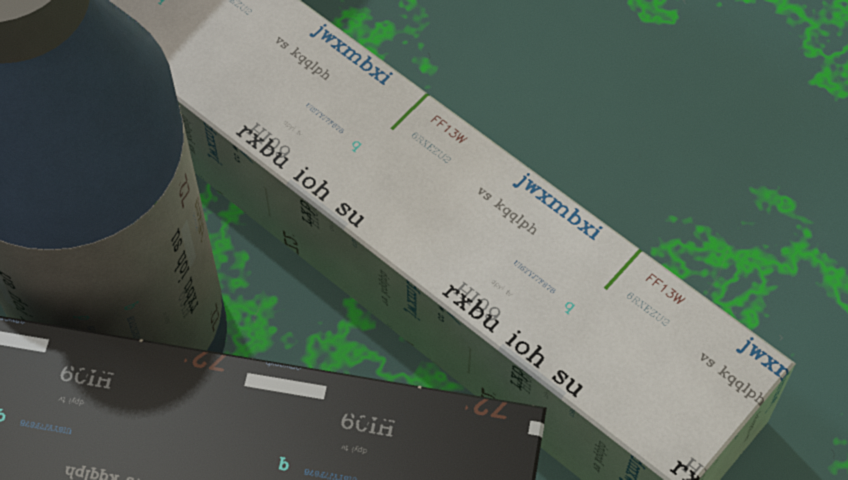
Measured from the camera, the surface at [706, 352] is 41.7 centimetres away.
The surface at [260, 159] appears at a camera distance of 44.1 centimetres.
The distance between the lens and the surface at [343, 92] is 45.0 centimetres.
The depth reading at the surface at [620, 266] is 42.7 centimetres.
